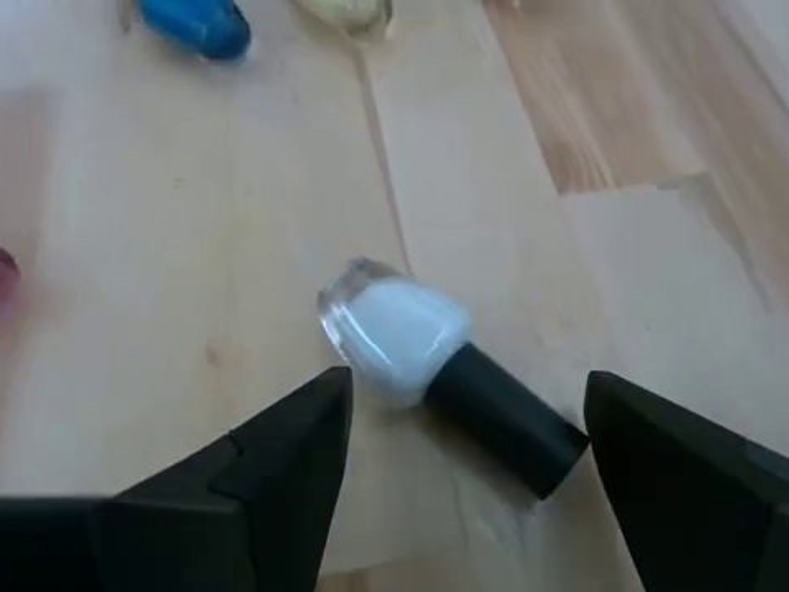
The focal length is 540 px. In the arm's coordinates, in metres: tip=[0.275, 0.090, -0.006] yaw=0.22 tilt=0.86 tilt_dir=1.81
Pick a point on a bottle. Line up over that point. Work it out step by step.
Bottle: pixel (397, 324)
Going straight down, the gripper lands at: (471, 391)
Error right in the image ≈ -0.016 m
Error up in the image ≈ 0.013 m
Image right, in the arm's axes = (cos(yaw), sin(yaw)) = (cos(0.22), sin(0.22)) = (0.976, 0.218)
Image up, in the arm's axes = (-sin(yaw), cos(yaw)) = (-0.218, 0.976)
Move = error right · image right + error up · image up = -0.016 · (0.976, 0.218) + 0.013 · (-0.218, 0.976) = (-0.018, 0.009) m
Goal = tip + move = (0.275, 0.090) + (-0.018, 0.009) = (0.257, 0.099) m
Length of the move = √((-0.018)² + 0.009²) = 0.02012 m
Lined up already (within 0.02 m)? 0.02012 ≥ 0.02, so no
